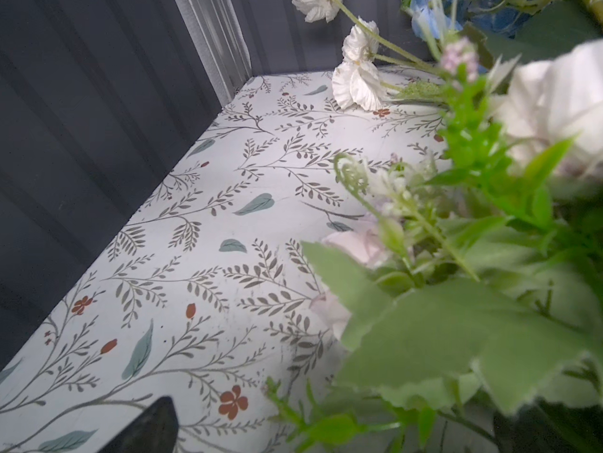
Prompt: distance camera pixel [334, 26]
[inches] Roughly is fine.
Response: 15 inches.

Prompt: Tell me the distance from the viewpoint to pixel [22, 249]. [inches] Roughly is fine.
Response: 11 inches.

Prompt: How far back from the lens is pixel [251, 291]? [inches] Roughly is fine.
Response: 8 inches.

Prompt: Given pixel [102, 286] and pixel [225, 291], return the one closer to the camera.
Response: Pixel [225, 291].

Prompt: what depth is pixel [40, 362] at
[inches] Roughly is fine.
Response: 8 inches.

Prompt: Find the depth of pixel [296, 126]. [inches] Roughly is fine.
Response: 12 inches.

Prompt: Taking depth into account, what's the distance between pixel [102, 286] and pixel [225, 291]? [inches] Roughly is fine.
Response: 4 inches.

